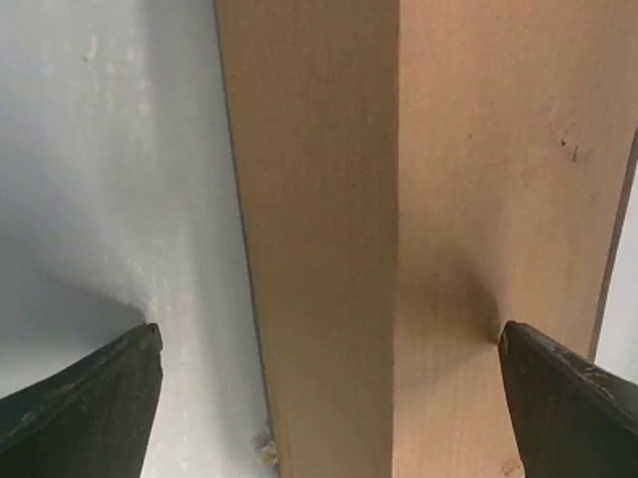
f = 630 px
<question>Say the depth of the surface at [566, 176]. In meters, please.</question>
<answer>Roughly 0.147 meters.</answer>
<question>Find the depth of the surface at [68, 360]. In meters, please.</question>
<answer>It's 0.142 meters away.</answer>
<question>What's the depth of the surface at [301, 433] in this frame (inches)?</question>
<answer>6.8 inches or so.</answer>
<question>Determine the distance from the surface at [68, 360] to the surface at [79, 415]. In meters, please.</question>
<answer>Roughly 0.044 meters.</answer>
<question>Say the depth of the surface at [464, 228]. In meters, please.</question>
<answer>0.128 meters or so.</answer>
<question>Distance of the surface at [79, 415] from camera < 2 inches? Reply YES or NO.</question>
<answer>NO.</answer>
